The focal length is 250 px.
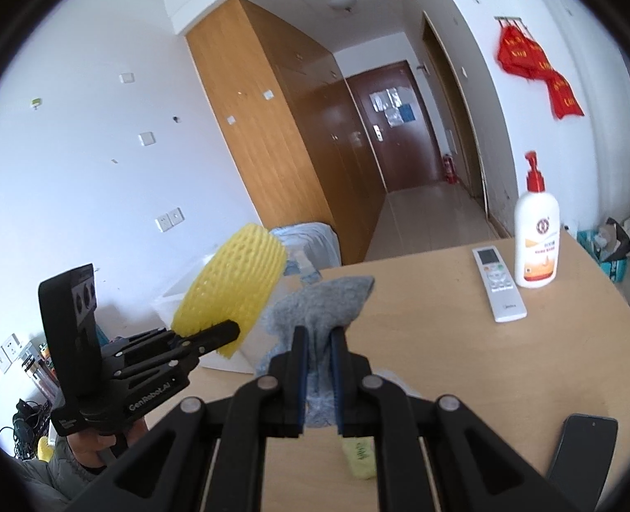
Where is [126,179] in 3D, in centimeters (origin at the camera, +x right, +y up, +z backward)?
(-98.7, 41.6, -101.2)

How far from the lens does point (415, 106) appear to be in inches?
121.59

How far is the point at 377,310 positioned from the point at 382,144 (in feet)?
12.439

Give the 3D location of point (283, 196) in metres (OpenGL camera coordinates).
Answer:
(-0.232, 0.439, -1.807)

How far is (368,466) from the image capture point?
15.6cm

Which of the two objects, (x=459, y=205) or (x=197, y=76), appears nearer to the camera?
(x=197, y=76)

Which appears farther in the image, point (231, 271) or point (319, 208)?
point (319, 208)

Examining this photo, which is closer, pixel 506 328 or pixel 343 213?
pixel 506 328

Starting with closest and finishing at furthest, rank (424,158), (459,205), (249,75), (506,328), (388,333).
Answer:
(506,328) < (388,333) < (249,75) < (459,205) < (424,158)

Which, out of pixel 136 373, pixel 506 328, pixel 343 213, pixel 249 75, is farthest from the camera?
pixel 343 213

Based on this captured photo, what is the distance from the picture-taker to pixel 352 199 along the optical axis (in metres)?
2.236

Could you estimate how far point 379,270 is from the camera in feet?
1.653

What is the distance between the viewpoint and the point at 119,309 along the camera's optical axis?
0.902 metres

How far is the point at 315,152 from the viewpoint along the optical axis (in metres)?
1.710

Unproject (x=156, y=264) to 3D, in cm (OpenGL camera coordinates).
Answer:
(-83.2, -3.6, -113.5)

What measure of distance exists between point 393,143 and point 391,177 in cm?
55.8

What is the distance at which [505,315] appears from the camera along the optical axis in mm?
245

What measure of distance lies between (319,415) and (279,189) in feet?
5.883

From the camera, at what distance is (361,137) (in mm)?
3180

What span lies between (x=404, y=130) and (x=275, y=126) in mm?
2630

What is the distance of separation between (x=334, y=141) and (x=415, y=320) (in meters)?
2.108

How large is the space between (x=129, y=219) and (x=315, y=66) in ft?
7.560

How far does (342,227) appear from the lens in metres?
1.891
